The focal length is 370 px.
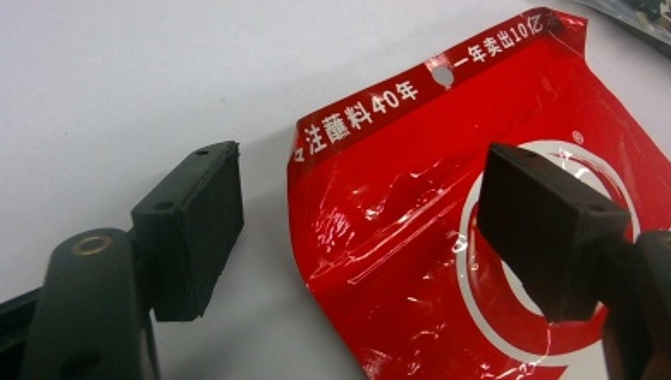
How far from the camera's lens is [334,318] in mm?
92

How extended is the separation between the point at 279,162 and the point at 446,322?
66mm

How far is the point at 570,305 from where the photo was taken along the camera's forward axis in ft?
0.242

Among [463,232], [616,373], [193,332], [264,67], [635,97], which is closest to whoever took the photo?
[616,373]

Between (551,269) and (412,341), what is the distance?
0.126 feet

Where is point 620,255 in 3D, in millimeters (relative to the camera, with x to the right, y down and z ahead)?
(53, 12, 68)

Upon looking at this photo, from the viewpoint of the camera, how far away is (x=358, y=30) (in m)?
0.150

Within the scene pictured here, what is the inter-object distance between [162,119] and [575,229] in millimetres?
110

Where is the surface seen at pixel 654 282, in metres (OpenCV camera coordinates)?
(0.049, 0.014, 0.057)

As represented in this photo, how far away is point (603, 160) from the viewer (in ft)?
0.462

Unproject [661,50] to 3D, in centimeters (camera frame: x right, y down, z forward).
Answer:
(17.0, -7.3, 19.2)

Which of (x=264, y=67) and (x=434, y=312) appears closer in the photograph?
(x=434, y=312)

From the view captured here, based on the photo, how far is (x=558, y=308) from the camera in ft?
0.246

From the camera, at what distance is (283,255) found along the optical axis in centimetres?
10.4

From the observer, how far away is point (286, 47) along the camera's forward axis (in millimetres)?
137

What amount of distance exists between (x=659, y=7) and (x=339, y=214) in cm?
20.8

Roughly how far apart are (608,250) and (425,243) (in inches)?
1.72

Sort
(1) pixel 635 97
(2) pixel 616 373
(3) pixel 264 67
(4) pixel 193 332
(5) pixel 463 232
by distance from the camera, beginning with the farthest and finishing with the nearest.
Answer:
1. (1) pixel 635 97
2. (3) pixel 264 67
3. (5) pixel 463 232
4. (4) pixel 193 332
5. (2) pixel 616 373

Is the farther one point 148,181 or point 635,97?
point 635,97

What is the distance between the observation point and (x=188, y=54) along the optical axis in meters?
0.125

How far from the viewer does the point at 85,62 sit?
0.114m

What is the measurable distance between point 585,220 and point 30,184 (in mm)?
128

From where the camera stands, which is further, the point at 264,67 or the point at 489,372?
the point at 264,67
